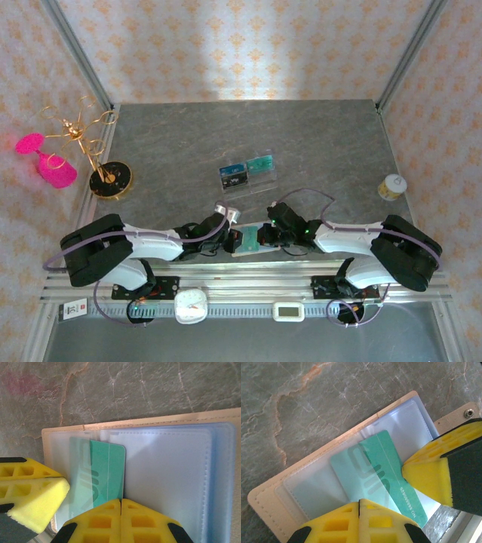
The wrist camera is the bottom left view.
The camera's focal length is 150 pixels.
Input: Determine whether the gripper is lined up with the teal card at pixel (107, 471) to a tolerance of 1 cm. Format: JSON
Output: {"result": false}
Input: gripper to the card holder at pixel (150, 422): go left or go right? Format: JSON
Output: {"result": "right"}
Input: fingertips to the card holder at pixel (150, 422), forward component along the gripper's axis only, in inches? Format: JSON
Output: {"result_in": 0.4}
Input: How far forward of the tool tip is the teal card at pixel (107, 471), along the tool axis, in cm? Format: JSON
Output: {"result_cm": 1.3}
